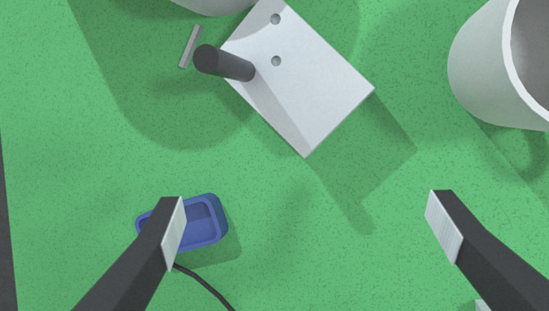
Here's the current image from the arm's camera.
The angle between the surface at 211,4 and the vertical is 1°.
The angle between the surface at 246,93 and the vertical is 90°.
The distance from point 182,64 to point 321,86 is 12 cm.
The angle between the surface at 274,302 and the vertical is 90°.
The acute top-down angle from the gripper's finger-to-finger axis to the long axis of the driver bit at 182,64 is 61°.
